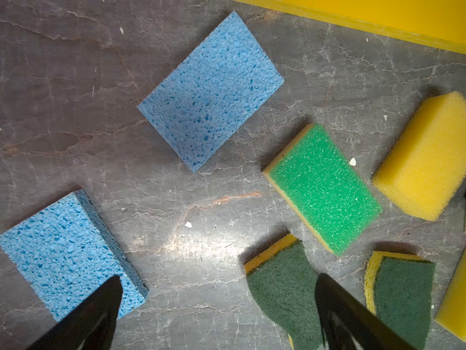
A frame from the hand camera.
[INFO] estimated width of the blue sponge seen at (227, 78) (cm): 7
